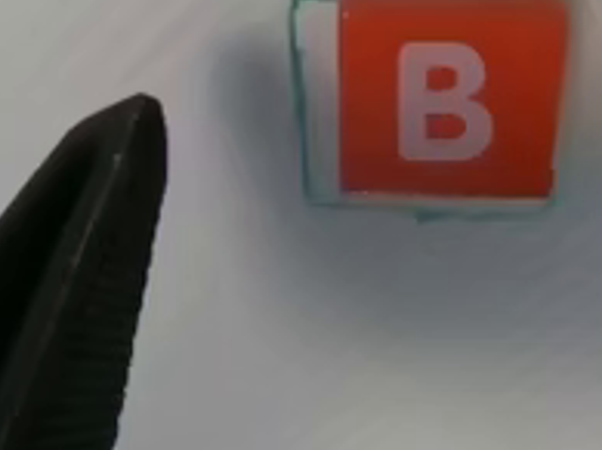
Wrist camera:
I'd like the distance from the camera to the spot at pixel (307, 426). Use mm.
About 189 millimetres

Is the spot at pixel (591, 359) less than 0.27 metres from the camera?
Yes

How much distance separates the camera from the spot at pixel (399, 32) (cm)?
About 12.9 centimetres

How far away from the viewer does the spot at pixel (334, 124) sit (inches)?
About 6.1 inches

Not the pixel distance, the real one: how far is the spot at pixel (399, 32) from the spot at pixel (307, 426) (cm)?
About 8.8 centimetres

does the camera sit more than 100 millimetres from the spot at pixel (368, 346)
Yes

